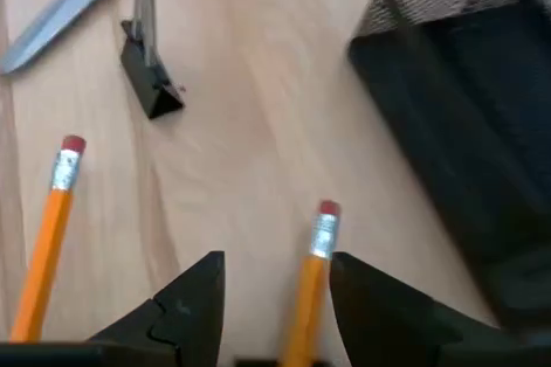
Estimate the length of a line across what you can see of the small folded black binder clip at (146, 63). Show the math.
Physical size ≈ 3.8 cm
Opposite edges: (134, 12), (160, 116)
Size in the image = sqrt((160 - 134)^2 + (116 - 12)^2) = 107 px
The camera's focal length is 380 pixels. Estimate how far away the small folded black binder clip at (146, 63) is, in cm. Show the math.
Depth = focal length * physical size / size in the image = 380 * 3.8 / 107 = 13.5 cm
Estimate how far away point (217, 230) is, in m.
0.131
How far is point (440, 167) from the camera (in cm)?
13.6
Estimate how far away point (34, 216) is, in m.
0.128
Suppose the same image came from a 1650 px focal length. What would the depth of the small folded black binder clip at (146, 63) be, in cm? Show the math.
Depth = focal length * physical size / size in the image = 1650 * 3.8 / 107 = 58.6 cm
